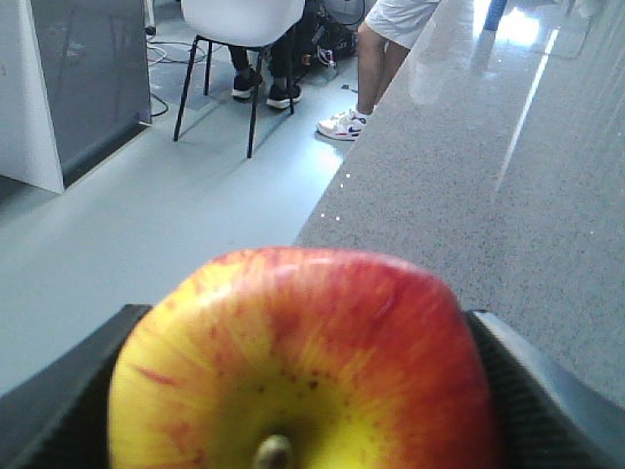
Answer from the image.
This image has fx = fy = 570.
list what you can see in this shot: There's a red and yellow fruit, a speckled grey surface, a white chair with dark legs, a grey floor, some cables and the legs of people in the background.
the depth at the surface at (x=268, y=466) in cm? About 9.2 centimetres
Quick one: the surface at (x=23, y=26) or the surface at (x=388, y=411), which is farther out from the camera? The surface at (x=23, y=26)
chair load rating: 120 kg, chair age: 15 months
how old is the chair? The chair is 15 months old.
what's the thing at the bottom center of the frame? It's a shiny red and yellow fruit that looks like an apple.
What depth does the camera see the apple seen at (x=312, y=352) at in cm? About 9.1 centimetres
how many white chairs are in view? There is one white chair.
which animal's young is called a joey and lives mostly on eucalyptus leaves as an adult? That's the koala.
